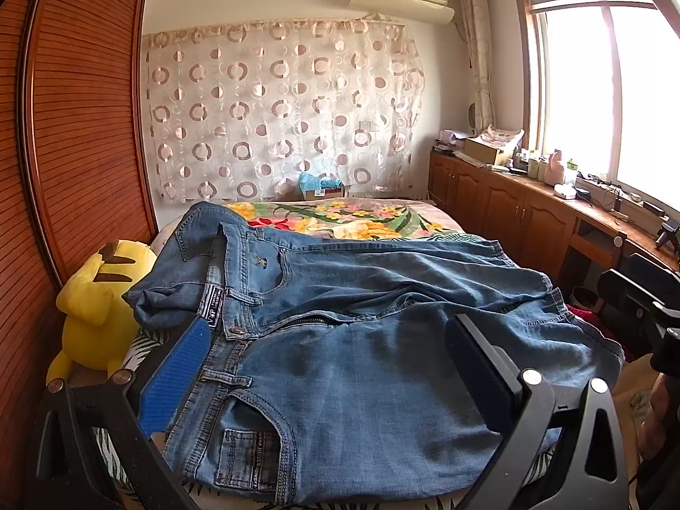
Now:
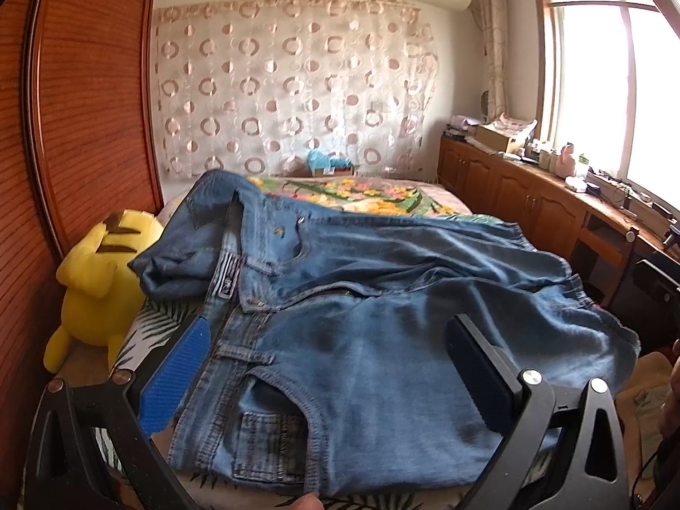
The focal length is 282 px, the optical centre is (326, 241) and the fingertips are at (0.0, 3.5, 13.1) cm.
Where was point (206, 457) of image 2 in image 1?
[192, 467]
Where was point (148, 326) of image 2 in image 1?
[143, 352]
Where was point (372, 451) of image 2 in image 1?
[337, 465]
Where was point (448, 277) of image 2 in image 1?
[420, 301]
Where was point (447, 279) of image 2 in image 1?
[419, 304]
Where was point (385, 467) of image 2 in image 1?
[349, 479]
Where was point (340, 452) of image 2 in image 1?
[307, 465]
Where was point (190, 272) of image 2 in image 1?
[178, 304]
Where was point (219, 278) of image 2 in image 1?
[204, 309]
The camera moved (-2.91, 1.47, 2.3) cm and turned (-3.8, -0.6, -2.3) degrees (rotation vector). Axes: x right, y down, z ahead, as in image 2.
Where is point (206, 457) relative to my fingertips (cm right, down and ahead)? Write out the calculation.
Match in image 1: (192, 467)
Lens distortion: too large to triangulate
Depth by eye: about 14.8 cm
Right of the camera: about -8.9 cm
Down from the camera: about 16.0 cm
From the fingertips = (right, down, depth) - fingertips = (-8.9, 16.0, 14.8) - (0.0, 3.5, 13.1) = (-8.9, 12.5, 1.7) cm
Would closing now pinch that exact spot? no
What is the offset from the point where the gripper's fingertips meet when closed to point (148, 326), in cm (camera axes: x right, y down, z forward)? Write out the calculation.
Match in image 1: (143, 352)
Lens distortion: too large to triangulate
Depth by eye: about 26.8 cm
Right of the camera: about -20.7 cm
Down from the camera: about 9.9 cm
From the fingertips = (right, down, depth) - fingertips = (-20.7, 9.9, 26.8) - (0.0, 3.5, 13.1) = (-20.7, 6.4, 13.7) cm
Would closing now pinch that exact spot? no
